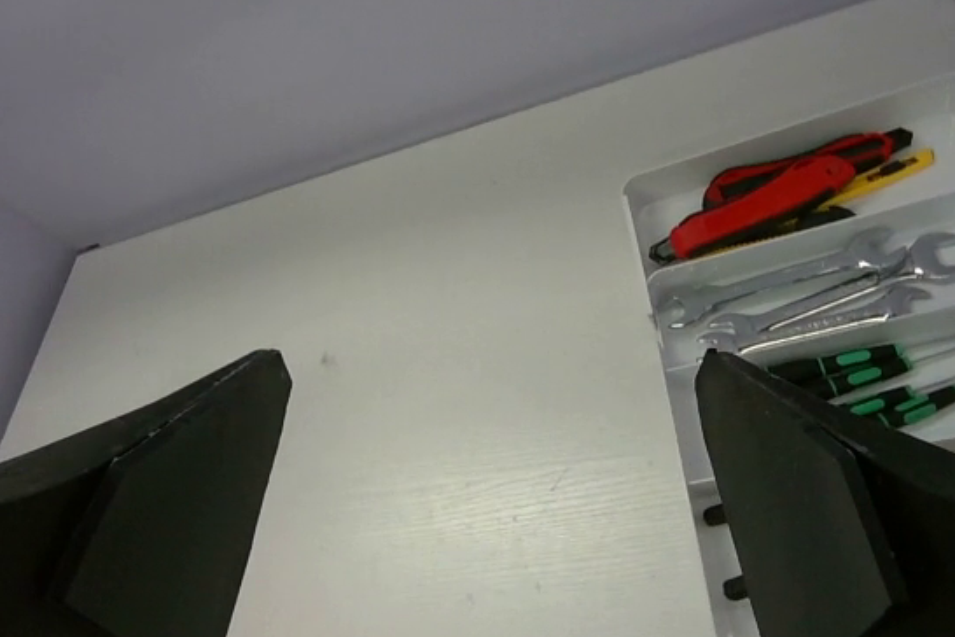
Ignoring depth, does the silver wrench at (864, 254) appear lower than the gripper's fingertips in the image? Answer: No.
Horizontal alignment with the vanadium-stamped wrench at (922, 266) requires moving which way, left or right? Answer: Right.
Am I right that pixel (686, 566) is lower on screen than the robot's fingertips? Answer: Yes.
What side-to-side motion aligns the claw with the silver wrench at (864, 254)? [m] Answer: Right: 0.269 m.
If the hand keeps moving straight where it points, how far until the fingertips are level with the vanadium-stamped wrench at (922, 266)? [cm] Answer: About 23.0 cm.
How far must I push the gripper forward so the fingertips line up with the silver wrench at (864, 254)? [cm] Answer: About 25.0 cm.
